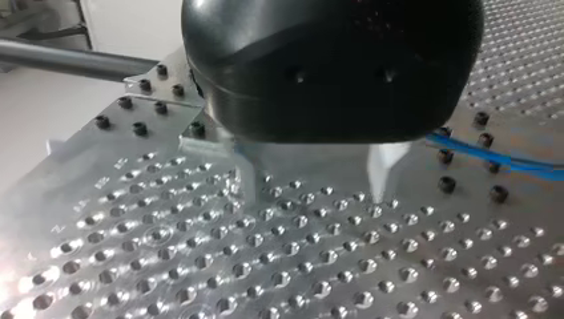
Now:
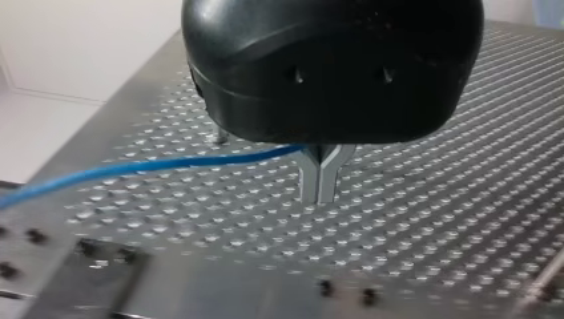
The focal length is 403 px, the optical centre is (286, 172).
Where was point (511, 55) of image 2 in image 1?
out of view
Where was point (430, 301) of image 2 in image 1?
[534, 126]
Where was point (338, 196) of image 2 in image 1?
hidden
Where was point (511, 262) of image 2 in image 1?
out of view
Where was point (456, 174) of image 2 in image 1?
[550, 57]
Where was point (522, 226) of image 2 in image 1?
out of view
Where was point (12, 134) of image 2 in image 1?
[102, 107]
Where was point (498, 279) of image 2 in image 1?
out of view
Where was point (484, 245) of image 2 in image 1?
out of view
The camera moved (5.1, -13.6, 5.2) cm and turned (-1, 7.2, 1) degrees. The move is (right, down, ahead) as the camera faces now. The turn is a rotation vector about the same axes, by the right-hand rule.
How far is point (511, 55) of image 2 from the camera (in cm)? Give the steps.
Match in image 1: out of view, so can't triangulate
Estimated depth ≈ 65.2 cm
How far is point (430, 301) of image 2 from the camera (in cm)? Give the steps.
Match in image 1: (534, 126)
Lens distortion: small
Corrected for the turn = (534, 126) rotated by (1, -7.2, -1) degrees = (468, 118)
Disparity in y = 118 - 301 = -183 px
Pixels from centre = 118 - 172 = -54 px
Depth = (focal length * move down - pixels from centre * move ahead) / disparity = (403 * (-13.6) - (-54) * 5.2) / (-183) = (-5480.8 - (-280.8)) / (-183) = -5200 / (-183) = 28.4 cm
